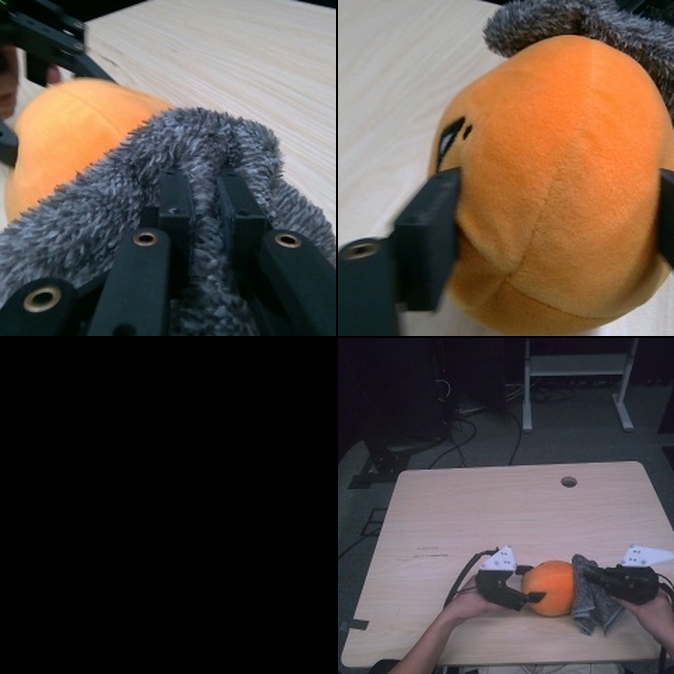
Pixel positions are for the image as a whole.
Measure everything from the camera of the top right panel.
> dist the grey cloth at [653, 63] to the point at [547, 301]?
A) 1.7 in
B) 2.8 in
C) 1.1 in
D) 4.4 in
D
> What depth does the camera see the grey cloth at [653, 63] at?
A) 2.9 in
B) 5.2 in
B
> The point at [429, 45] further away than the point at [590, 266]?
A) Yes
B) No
A
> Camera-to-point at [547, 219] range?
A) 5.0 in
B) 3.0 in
B
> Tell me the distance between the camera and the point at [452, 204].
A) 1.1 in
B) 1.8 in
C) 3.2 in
C
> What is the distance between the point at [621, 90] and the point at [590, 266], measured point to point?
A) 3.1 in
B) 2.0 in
B
